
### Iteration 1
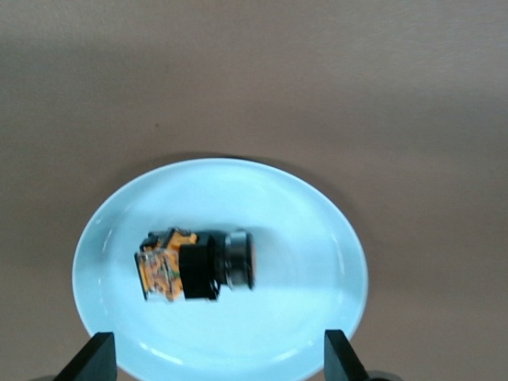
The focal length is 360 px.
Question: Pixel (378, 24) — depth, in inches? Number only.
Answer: 7.4


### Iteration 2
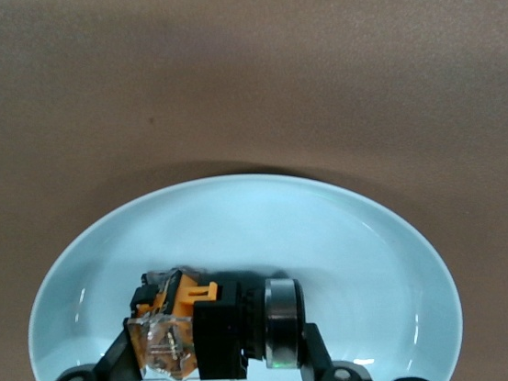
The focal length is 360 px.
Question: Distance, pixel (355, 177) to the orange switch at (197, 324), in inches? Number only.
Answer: 3.3


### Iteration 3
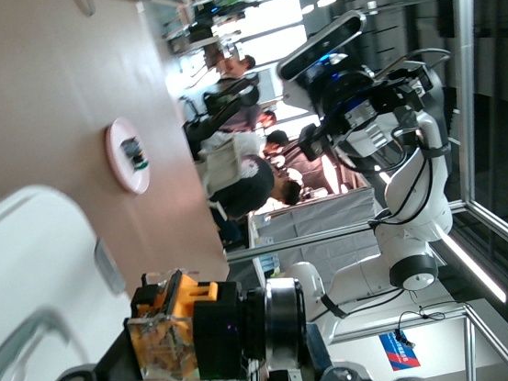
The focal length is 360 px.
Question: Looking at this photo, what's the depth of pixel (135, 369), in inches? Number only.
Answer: 5.5

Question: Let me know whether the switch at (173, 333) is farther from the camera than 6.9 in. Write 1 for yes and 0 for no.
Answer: 0

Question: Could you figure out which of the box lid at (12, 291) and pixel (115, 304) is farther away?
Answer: pixel (115, 304)

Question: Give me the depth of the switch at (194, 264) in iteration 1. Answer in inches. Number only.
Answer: 7.9


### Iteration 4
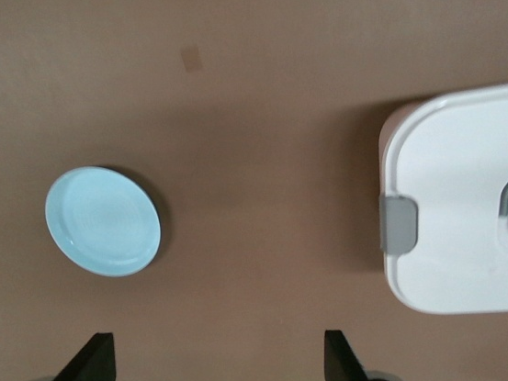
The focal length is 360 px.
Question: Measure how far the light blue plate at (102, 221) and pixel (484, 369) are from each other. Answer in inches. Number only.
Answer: 27.0

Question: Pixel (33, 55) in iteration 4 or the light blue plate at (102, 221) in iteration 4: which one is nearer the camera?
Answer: pixel (33, 55) in iteration 4

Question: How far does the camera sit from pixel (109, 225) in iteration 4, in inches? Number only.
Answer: 22.1

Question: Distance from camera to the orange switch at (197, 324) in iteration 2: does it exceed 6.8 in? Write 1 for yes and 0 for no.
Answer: 0

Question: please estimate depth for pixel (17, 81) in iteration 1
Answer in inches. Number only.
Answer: 7.5

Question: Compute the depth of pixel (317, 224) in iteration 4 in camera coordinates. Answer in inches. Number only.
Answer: 21.0

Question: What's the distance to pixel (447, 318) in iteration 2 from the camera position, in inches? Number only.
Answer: 5.9

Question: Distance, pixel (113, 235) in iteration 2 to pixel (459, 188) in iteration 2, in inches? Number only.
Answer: 5.5

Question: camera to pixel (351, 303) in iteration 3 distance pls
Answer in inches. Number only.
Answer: 37.0

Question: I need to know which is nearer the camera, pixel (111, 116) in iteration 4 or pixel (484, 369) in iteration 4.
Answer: pixel (111, 116) in iteration 4

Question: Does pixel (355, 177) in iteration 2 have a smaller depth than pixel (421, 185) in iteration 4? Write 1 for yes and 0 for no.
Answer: 1

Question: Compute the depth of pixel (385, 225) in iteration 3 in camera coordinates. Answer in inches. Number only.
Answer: 34.4

